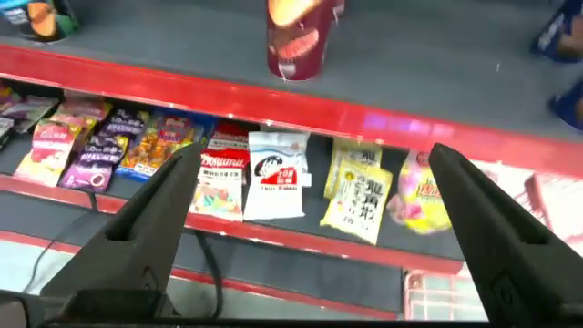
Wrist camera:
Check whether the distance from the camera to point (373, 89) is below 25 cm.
no

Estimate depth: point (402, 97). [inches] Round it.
around 13 in

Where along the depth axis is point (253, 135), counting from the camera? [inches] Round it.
around 29 in

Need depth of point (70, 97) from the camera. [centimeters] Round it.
around 85 cm

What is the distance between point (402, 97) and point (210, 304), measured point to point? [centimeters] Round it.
around 96 cm

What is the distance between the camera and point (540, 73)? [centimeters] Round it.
around 38 cm

